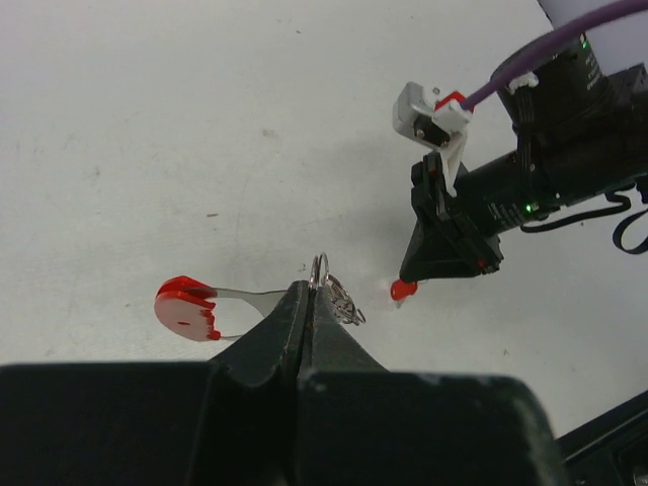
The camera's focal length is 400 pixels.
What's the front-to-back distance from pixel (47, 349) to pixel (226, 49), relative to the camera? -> ~0.170 m
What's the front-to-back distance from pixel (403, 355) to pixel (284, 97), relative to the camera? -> ~0.078 m
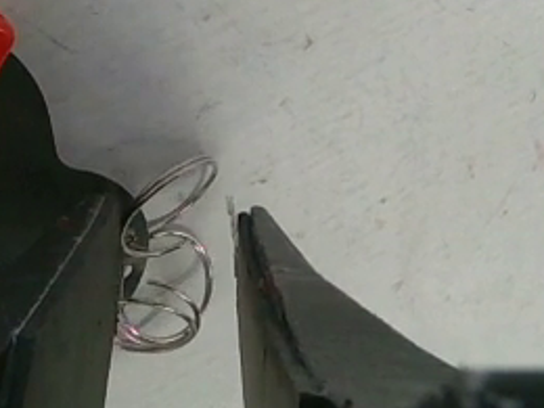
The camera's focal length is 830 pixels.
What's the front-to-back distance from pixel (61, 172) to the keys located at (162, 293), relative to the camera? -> ~0.035 m
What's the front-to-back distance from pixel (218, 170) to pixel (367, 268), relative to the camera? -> ~0.048 m
